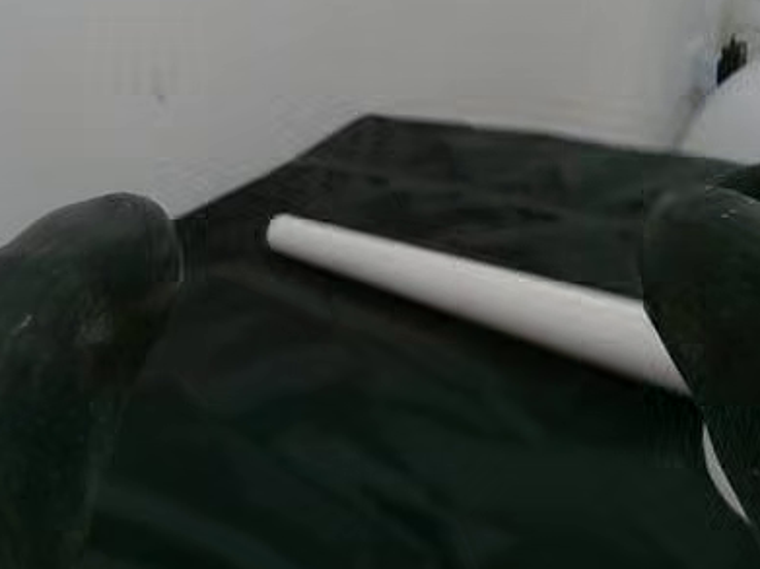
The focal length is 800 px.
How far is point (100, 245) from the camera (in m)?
0.081
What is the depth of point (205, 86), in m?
0.658
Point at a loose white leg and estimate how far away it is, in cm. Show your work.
Pixel: (467, 288)
Edge pixels: (475, 322), (494, 266)
Apparent size = √((494 − 475)² + (322 − 266)²) = 59 px
Actual size ≈ 3.5 cm
Distance from the camera = focal length × actual size / apparent size = 800 × 3.5 / 59 = 47.5 cm
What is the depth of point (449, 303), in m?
0.494
